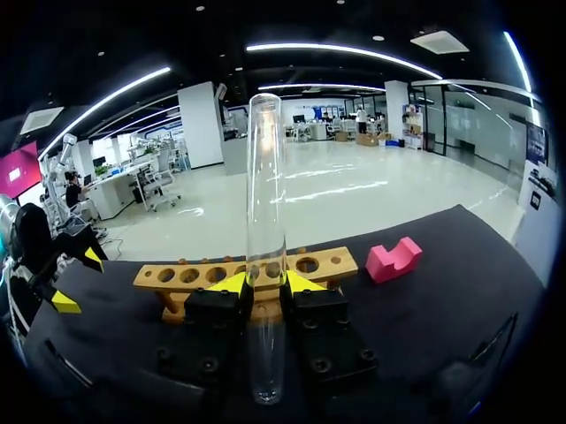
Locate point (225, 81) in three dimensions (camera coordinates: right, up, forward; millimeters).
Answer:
(-1271, 3477, 4285)

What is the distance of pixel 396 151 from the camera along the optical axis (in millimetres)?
4431

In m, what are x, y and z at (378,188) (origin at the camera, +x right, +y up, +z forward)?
(1.636, 0.263, 2.533)

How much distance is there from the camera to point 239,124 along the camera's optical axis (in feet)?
17.581

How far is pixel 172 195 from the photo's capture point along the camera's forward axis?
3013 millimetres

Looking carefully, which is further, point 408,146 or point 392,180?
point 408,146

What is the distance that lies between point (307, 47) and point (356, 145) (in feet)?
11.551

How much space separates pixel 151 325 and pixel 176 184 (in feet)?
13.886

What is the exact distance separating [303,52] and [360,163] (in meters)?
2.874

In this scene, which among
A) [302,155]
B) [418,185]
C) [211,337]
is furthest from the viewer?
[302,155]

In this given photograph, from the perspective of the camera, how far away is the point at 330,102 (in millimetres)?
5355

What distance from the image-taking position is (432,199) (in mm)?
1998

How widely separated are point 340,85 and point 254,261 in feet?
22.107

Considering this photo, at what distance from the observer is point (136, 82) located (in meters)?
2.428

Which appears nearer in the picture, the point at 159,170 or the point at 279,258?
the point at 279,258

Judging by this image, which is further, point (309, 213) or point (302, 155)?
point (302, 155)

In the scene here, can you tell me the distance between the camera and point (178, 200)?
2905mm

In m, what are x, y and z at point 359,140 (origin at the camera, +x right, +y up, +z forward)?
(2.889, 2.133, 5.398)

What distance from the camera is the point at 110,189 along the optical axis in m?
2.589

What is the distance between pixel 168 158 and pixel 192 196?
0.807 metres

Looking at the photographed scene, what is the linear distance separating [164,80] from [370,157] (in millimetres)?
5316

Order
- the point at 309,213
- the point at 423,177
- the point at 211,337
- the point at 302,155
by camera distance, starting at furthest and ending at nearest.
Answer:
the point at 302,155 → the point at 423,177 → the point at 309,213 → the point at 211,337

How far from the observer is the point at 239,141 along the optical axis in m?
3.601
